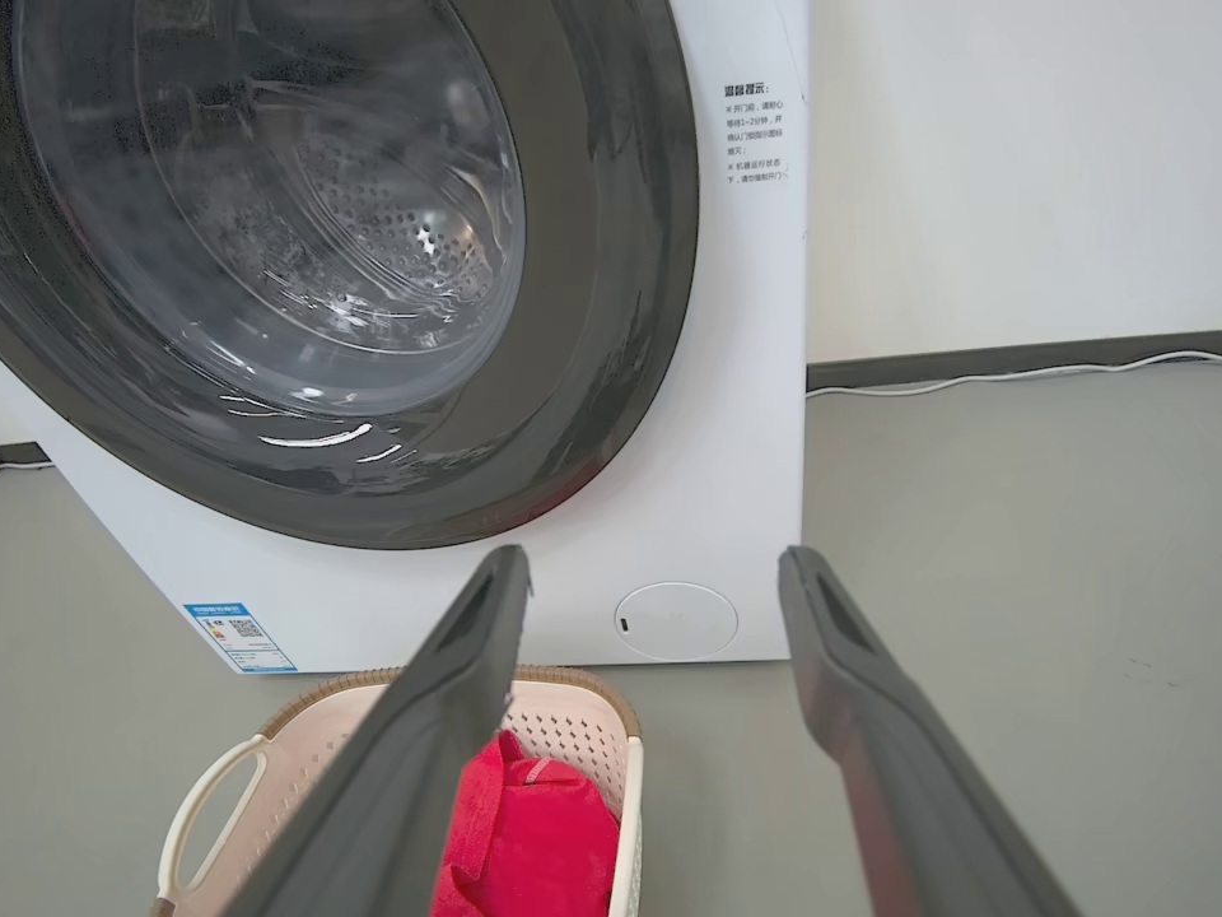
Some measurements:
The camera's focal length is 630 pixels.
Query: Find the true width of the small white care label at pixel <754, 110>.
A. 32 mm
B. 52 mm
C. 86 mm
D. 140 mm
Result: A
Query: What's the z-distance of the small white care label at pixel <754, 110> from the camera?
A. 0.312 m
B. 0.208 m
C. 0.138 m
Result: A
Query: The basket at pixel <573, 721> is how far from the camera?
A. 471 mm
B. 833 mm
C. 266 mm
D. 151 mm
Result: A
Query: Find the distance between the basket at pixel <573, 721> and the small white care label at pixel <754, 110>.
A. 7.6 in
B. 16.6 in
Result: B
